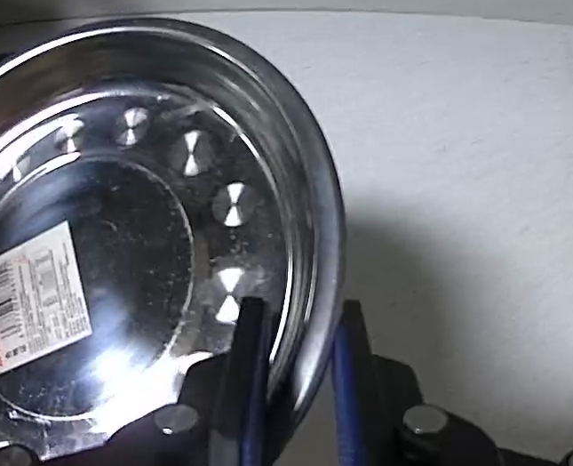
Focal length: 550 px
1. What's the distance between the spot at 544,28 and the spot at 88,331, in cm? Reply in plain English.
From the spot at 544,28 to the spot at 88,331 it is 42 cm.
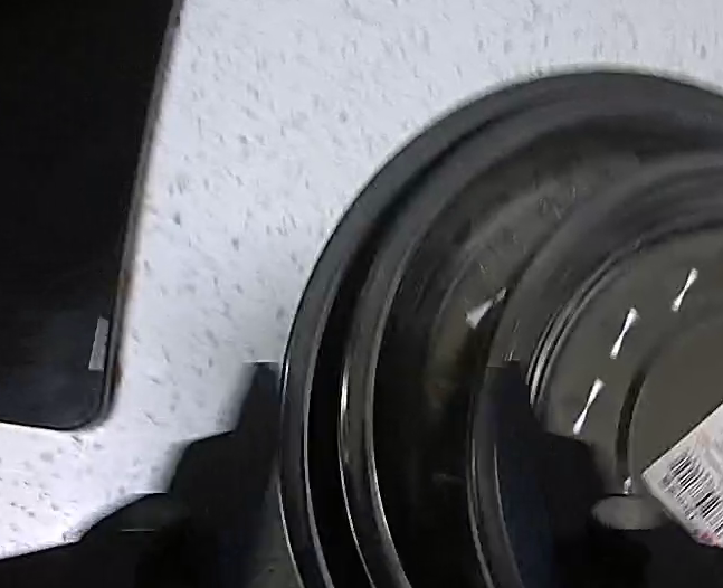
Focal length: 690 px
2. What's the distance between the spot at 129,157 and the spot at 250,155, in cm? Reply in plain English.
From the spot at 129,157 to the spot at 250,155 it is 3 cm.
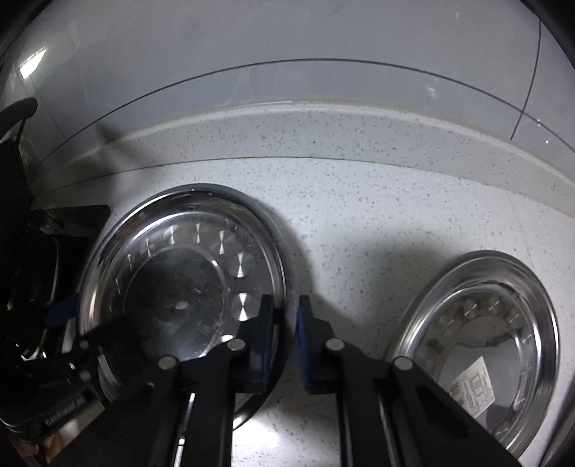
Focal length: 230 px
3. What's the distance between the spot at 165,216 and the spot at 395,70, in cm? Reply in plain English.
From the spot at 165,216 to the spot at 395,70 it is 21 cm.
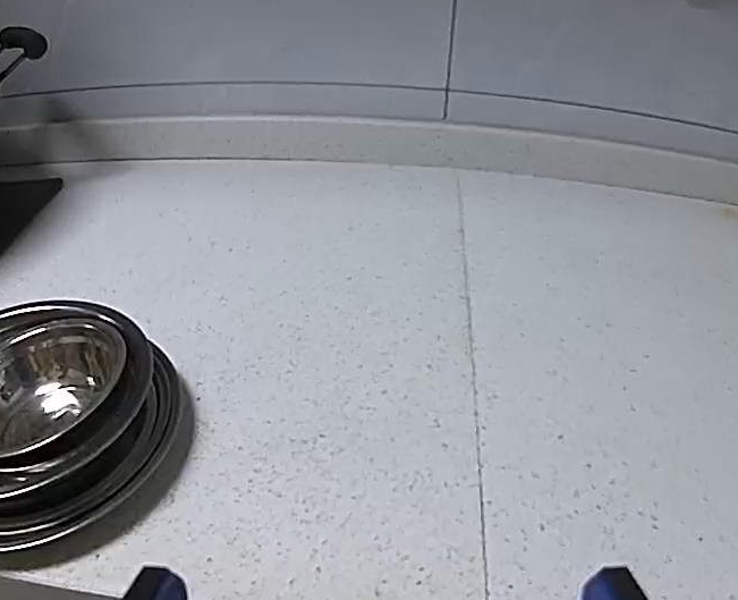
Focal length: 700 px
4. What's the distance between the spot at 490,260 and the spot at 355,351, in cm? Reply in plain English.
From the spot at 490,260 to the spot at 355,351 it is 18 cm.
